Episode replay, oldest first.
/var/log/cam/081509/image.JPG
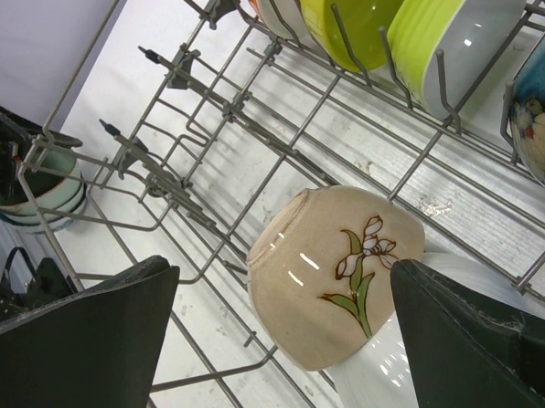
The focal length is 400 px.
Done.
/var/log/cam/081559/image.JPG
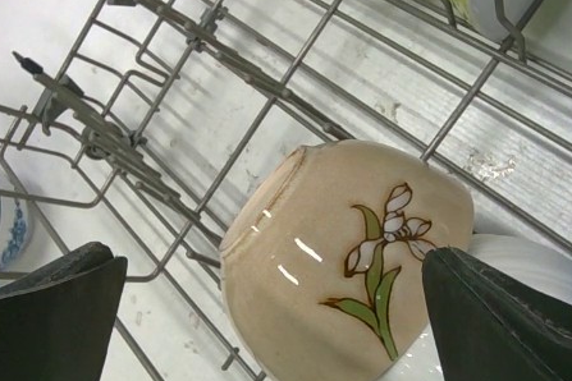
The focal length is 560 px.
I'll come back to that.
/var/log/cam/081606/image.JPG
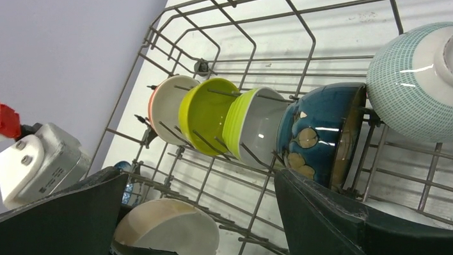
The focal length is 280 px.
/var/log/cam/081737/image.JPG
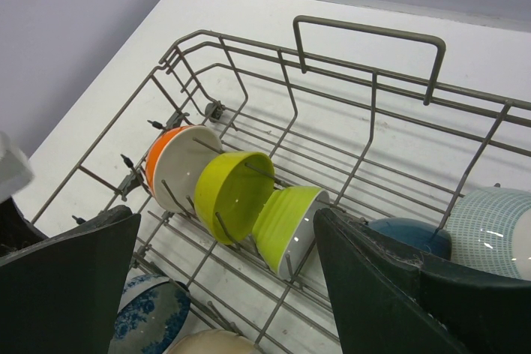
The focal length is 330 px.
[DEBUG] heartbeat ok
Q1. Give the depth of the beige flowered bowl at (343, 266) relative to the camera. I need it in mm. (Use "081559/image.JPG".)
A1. 189 mm

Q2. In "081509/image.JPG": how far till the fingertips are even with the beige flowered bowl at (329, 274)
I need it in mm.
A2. 23 mm

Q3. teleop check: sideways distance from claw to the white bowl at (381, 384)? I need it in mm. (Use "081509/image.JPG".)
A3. Right 47 mm

